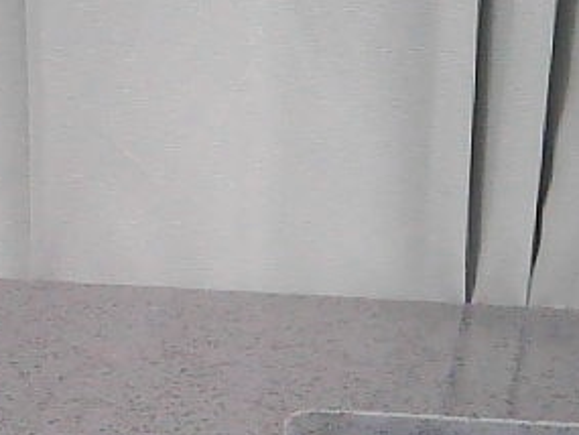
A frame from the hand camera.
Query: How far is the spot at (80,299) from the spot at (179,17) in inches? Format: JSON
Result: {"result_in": 7.0}
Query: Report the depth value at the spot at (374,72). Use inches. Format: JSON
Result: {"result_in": 24.1}
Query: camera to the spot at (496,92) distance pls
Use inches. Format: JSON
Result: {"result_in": 24.3}
